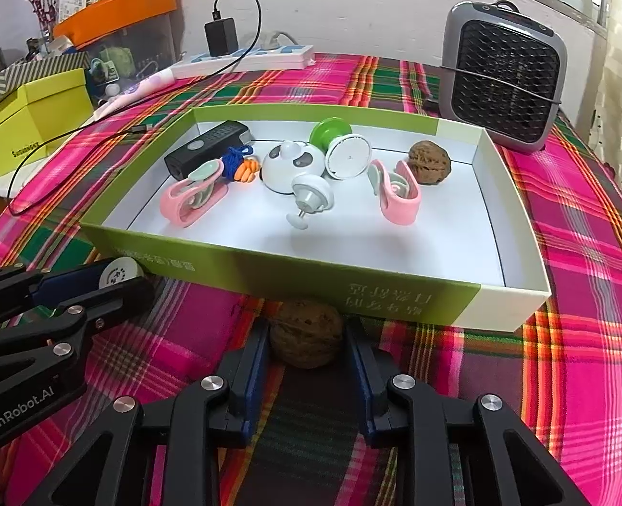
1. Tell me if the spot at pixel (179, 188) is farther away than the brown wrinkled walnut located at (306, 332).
Yep
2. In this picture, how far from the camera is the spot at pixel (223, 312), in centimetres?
13.8 cm
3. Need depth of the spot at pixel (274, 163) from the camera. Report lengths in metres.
0.184 m
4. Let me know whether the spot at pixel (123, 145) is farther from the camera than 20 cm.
Yep
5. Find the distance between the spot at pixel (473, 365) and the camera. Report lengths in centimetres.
11.3 cm
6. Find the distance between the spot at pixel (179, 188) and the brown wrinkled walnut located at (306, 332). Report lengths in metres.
0.122 m
